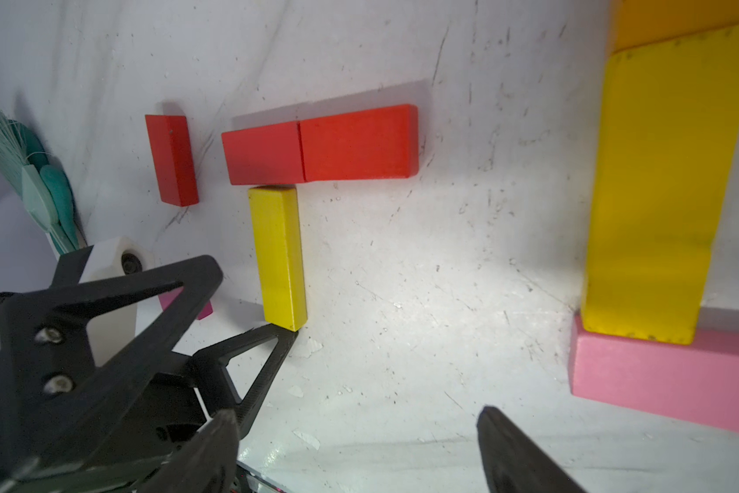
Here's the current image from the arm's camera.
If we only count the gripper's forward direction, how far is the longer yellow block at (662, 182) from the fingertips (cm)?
3.1 cm
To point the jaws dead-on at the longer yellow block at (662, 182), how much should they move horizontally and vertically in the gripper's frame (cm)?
Right: 9.6 cm / up: 6.6 cm
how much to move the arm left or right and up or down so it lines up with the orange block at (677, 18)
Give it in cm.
Right: 8.9 cm / up: 10.7 cm
